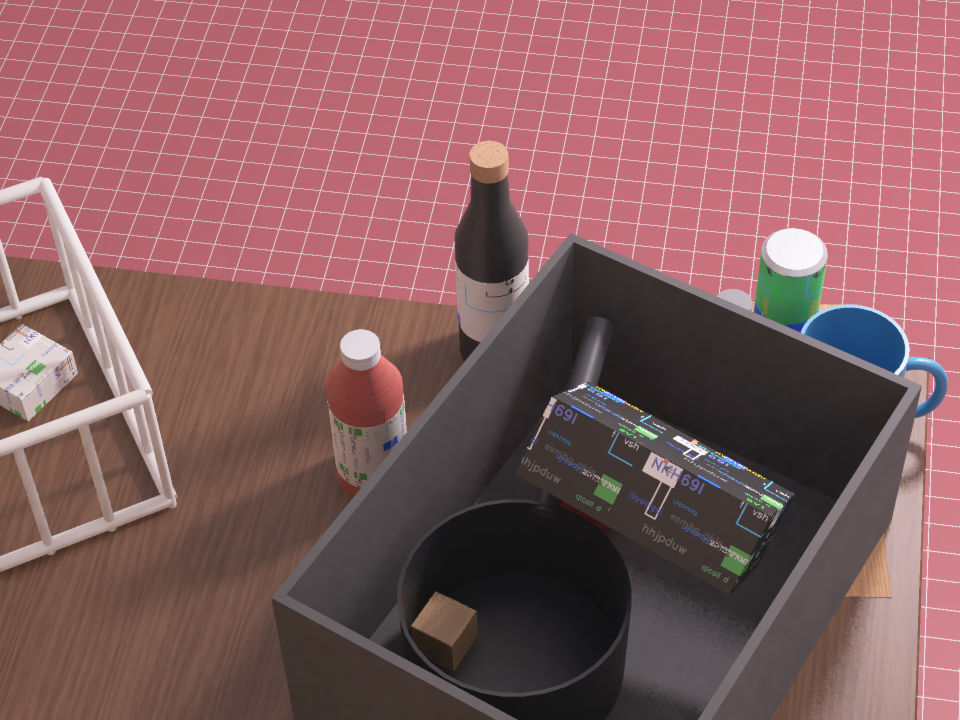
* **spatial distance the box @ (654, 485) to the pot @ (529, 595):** 0.20 m
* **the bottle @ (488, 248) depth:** 1.61 m
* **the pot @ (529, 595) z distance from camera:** 1.57 m
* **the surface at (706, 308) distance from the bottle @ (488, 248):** 0.18 m
